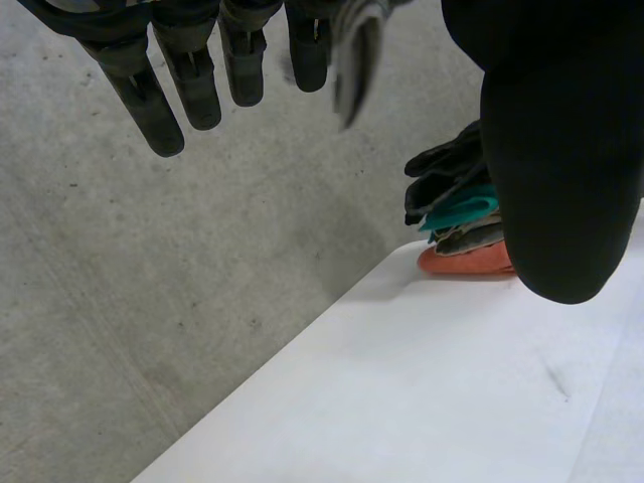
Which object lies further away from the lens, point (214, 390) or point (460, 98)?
point (460, 98)
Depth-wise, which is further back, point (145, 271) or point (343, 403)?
point (145, 271)
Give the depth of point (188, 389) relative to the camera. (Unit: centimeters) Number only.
65.5
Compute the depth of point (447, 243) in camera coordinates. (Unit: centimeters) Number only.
65.3
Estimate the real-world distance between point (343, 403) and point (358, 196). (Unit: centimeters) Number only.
54.7
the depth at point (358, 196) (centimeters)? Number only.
94.1
